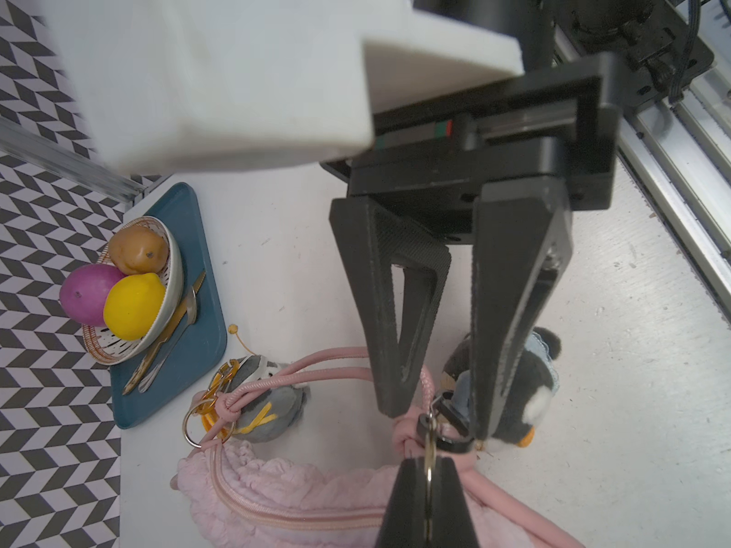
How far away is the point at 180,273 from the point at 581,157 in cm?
47.9

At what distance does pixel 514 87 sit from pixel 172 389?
49.1 cm

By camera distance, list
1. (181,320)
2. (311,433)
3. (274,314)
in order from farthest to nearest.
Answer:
(181,320) > (274,314) > (311,433)

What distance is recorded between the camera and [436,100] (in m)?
0.082

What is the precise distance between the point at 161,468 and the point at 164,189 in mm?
403

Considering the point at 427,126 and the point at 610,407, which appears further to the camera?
the point at 610,407

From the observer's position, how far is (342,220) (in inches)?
4.06

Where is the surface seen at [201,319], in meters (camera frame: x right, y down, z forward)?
(-0.213, 0.058, 0.428)

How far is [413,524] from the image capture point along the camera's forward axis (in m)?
0.063

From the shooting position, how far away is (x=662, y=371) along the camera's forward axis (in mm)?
191

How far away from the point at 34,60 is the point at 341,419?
0.600 meters

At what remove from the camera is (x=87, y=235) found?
552 millimetres

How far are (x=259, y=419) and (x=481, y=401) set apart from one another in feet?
0.763

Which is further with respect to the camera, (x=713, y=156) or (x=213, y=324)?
(x=213, y=324)

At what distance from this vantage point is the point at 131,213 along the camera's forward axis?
1.966 ft

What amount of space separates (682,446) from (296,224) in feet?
1.284

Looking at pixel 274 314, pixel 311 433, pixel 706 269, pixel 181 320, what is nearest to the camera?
pixel 706 269

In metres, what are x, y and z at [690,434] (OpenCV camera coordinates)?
(0.213, 0.098, 0.177)

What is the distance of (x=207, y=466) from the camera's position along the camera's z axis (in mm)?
216

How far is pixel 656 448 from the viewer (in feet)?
0.600

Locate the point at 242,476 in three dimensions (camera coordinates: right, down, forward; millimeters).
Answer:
(-80, 126, 209)

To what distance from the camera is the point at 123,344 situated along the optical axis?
46.4cm

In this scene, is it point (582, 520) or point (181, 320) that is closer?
point (582, 520)
